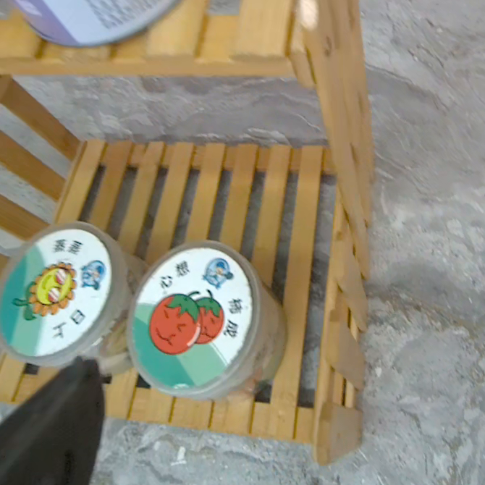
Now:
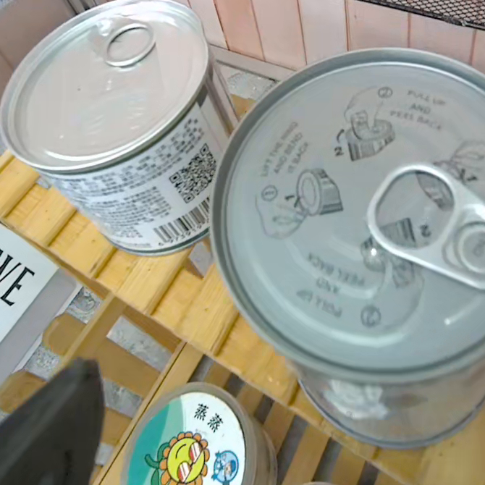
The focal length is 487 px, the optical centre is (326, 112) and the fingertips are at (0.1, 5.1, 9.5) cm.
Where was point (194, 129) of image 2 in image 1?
out of view
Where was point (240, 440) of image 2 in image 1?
[102, 249]
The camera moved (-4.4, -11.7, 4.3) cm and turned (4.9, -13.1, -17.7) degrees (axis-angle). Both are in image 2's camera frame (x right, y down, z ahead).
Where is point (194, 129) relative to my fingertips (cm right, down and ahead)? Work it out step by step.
Same point in image 1: out of view, so can't triangulate
Estimated depth ≈ 16.3 cm
Right of the camera = (x − centre x) × depth / focal length = (194 − 326) × 16.3 / 487 = -4.4 cm
Down from the camera = (y − centre y) × depth / focal length = (129 − 112) × 16.3 / 487 = 0.6 cm
From the fingertips = (right, down, depth) − fingertips = (-4.4, 0.6, 16.3) − (0.1, 5.1, 9.5) = (-4.5, -4.5, 6.8) cm
Between the fingers? no
